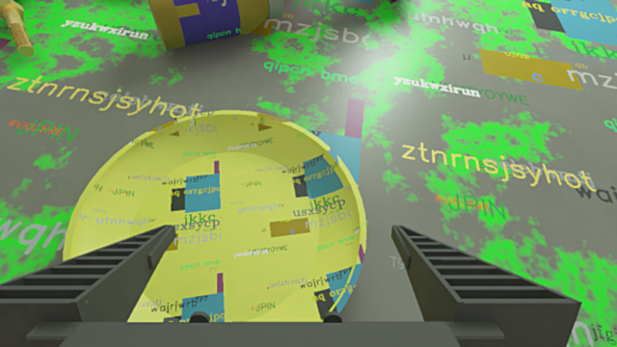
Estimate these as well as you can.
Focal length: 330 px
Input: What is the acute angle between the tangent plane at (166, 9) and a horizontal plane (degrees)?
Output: 45 deg
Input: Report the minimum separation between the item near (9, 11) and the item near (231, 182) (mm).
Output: 134mm
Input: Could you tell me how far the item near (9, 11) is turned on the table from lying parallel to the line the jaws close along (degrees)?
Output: 55 deg
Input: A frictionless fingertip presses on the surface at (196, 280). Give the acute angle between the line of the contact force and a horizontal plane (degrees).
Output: 90 deg
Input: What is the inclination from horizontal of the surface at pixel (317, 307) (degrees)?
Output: 34 deg
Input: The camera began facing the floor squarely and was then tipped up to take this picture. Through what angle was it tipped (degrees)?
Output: 34 deg
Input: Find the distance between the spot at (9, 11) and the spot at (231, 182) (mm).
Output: 241mm
